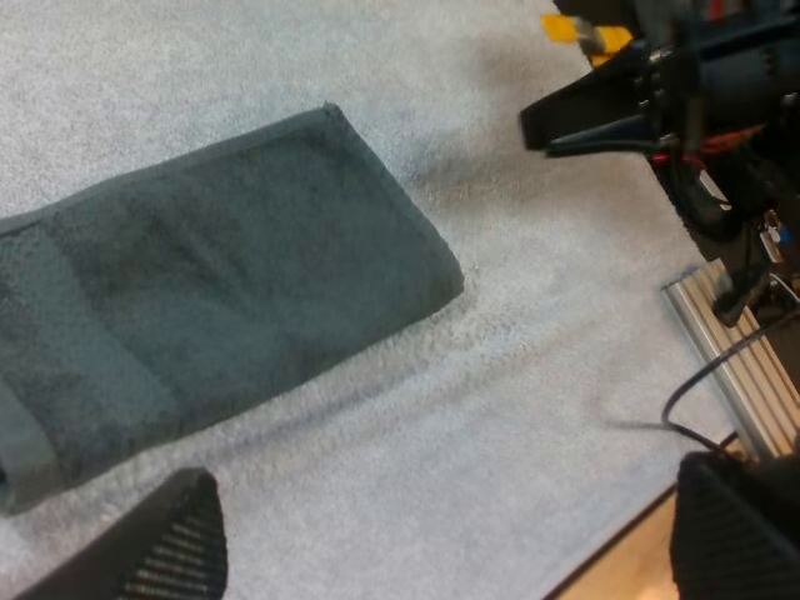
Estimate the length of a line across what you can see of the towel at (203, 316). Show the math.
True size ≈ 14.6 cm
Opposite edges: (139, 170), (245, 409)
Apparent size = √((245 - 139)² + (409 - 170)²) = 261 px
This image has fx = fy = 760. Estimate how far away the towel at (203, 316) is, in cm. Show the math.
Distance = focal length · true size / apparent size = 760 · 14.6 / 261 = 42.5 cm
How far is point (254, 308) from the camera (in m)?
0.423
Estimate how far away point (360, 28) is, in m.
0.560
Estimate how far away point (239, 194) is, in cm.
45.0
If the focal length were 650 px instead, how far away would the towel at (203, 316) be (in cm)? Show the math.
Distance = focal length · true size / apparent size = 650 · 14.6 / 261 = 36.4 cm
